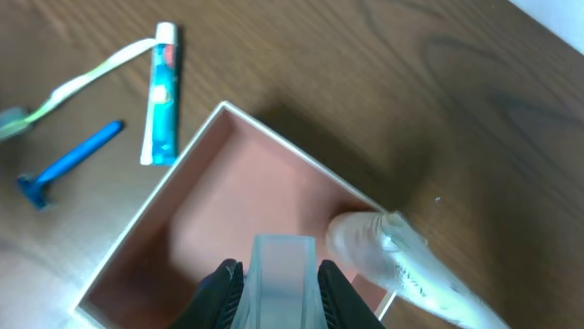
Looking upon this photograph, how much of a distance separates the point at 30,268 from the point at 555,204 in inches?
21.48

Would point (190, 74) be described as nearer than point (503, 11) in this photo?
Yes

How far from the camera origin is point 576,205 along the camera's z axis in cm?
36.4

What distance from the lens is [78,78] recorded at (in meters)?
0.332

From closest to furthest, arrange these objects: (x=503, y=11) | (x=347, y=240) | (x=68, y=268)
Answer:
(x=347, y=240) → (x=68, y=268) → (x=503, y=11)

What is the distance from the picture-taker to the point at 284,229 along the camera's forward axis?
335 millimetres

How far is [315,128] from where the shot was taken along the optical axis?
35.2 cm

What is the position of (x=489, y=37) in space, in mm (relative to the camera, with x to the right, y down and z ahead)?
(220, -142, 379)

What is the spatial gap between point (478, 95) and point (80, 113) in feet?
1.400

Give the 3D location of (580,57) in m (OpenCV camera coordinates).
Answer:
(0.322, -0.119, 0.384)

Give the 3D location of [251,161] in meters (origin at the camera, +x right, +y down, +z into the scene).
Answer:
(-0.042, -0.003, 0.341)

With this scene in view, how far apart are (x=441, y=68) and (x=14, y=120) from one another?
45.2cm

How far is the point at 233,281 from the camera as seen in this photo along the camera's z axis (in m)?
0.078

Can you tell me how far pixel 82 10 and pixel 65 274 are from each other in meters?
0.278

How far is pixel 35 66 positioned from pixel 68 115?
66 mm

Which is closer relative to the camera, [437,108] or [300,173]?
[300,173]

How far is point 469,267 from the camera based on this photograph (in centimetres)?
34.7

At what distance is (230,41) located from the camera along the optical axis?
1.167ft

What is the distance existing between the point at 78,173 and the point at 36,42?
0.151 m

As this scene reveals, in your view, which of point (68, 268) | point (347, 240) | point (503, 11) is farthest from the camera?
point (503, 11)

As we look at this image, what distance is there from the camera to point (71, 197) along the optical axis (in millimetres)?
323

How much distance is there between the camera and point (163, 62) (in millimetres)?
326

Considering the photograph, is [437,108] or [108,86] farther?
[437,108]
